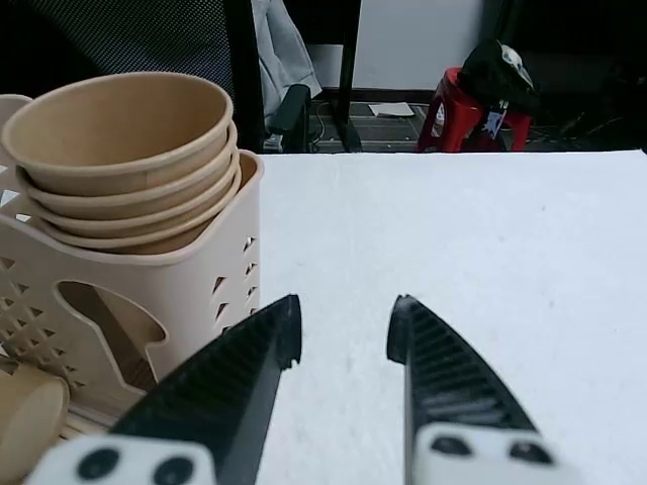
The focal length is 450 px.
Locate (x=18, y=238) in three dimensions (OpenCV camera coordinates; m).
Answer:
(-0.108, -0.001, 0.157)

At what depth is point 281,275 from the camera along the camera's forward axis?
0.356m

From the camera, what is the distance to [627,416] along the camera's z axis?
0.940ft

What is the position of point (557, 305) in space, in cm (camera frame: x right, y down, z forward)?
(17.2, 4.8, 35.2)

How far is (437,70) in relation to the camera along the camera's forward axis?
205.5 centimetres

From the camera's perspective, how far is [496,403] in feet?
0.288

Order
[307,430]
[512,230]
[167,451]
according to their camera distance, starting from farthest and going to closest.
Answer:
[512,230] > [307,430] > [167,451]

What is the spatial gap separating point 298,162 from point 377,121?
1.652 metres

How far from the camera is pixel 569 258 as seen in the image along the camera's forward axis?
394 millimetres

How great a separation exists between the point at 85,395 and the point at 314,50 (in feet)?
6.390

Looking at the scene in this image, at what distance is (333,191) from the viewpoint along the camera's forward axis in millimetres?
442

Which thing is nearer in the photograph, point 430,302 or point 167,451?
point 167,451

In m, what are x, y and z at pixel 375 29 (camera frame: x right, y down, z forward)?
(0.174, -0.886, 1.902)

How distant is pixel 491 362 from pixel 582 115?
6.928 ft

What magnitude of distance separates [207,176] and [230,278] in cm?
5.2

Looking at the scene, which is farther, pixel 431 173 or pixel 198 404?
pixel 431 173

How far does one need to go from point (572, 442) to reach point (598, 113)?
208.3 cm

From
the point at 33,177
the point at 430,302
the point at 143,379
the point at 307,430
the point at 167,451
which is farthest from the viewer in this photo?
the point at 430,302

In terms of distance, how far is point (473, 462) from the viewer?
0.237ft

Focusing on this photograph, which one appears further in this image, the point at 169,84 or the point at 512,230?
the point at 512,230

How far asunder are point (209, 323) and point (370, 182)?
0.986ft

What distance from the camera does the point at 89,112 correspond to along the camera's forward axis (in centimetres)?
17.8

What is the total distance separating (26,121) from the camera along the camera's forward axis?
0.156 metres
